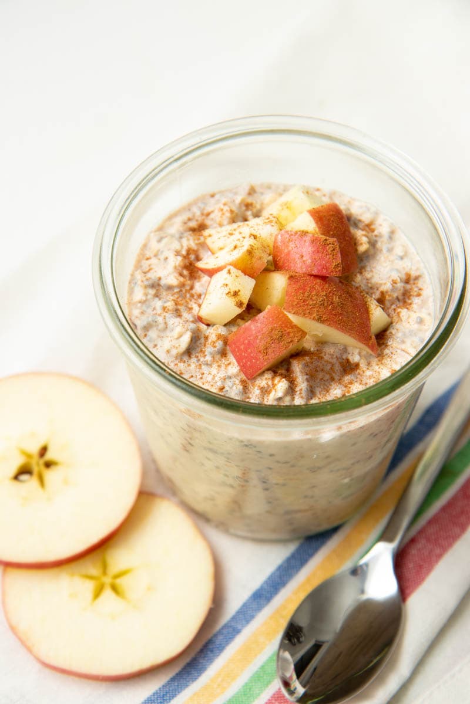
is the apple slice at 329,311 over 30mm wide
No
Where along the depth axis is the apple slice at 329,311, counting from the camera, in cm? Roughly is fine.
It's 35cm away.
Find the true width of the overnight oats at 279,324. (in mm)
About 88mm across.
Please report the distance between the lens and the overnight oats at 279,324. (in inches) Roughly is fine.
Around 14in.
